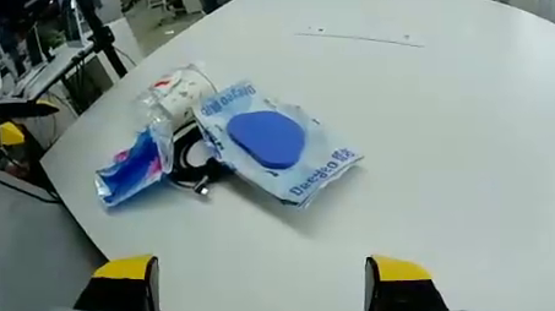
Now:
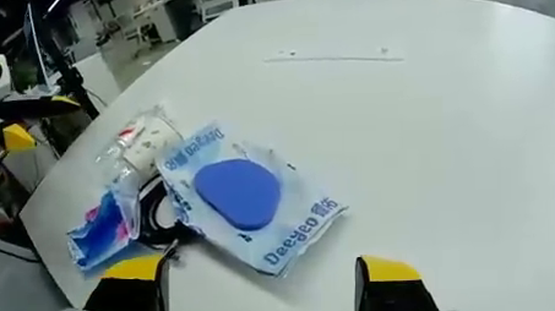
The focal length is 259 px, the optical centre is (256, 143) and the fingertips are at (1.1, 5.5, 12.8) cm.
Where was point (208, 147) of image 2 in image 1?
[241, 99]
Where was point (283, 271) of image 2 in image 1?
[306, 200]
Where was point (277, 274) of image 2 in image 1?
[300, 204]
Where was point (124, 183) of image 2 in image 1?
[159, 125]
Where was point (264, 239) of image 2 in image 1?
[289, 175]
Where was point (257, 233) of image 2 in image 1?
[283, 171]
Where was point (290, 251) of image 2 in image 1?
[313, 186]
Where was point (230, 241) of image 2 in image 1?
[259, 176]
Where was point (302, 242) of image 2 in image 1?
[323, 179]
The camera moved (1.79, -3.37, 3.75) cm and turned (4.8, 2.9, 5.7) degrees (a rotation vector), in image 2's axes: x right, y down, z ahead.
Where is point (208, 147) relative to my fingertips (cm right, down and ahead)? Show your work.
Same point in image 1: (241, 99)
Lens distortion: small
Corrected for the turn = (241, 99) rotated by (-4.8, -2.9, -5.7) degrees = (225, 123)
Shift in y = 123 - 147 = -24 px
Pixels from centre = 123 - 143 = -20 px
Depth = (focal length × move down - pixels from centre × move ahead) / shift = (259 × (-3.37) - (-20) × 3.75) / (-24) = (-872.83 - (-75)) / (-24) = -797.83 / (-24) = 33.2 cm
Right of the camera = (x - centre x) × depth / focal length = (208 - 256) × 33.2 / 259 = -6.2 cm
Down from the camera = (y - centre y) × depth / focal length = (147 - 143) × 33.2 / 259 = 0.5 cm
Offset = (right, down, depth) - fingertips = (-6.2, 0.5, 33.2) - (1.1, 5.5, 12.8) = (-7.3, -5.0, 20.4) cm
Between the fingers? no
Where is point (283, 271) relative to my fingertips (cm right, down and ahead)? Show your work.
Same point in image 1: (306, 200)
Lens distortion: too large to triangulate
Depth by eye ≈ 18.2 cm
Right of the camera ≈ 2.1 cm
Down from the camera ≈ 9.9 cm
Offset = (right, down, depth) - fingertips = (2.1, 9.9, 18.2) - (1.1, 5.5, 12.8) = (1.0, 4.4, 5.4) cm
Between the fingers? no
